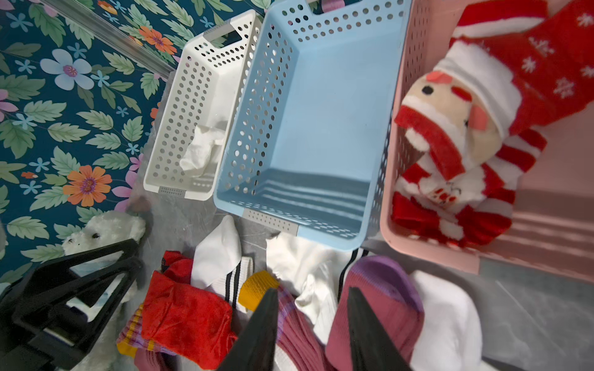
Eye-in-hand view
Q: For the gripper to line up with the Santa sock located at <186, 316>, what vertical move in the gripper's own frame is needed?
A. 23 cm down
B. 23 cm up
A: A
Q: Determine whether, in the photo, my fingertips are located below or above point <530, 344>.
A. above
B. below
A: A
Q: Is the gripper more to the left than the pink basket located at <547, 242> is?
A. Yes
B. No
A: A
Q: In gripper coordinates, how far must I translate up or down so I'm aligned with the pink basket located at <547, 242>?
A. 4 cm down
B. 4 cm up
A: A
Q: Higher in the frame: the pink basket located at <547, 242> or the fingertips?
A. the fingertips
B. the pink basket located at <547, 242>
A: B
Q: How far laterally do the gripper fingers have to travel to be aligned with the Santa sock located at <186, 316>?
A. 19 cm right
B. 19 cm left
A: B
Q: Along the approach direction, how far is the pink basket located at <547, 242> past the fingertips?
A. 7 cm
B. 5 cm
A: A
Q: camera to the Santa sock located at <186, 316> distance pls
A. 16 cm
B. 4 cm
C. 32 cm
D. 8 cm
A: C
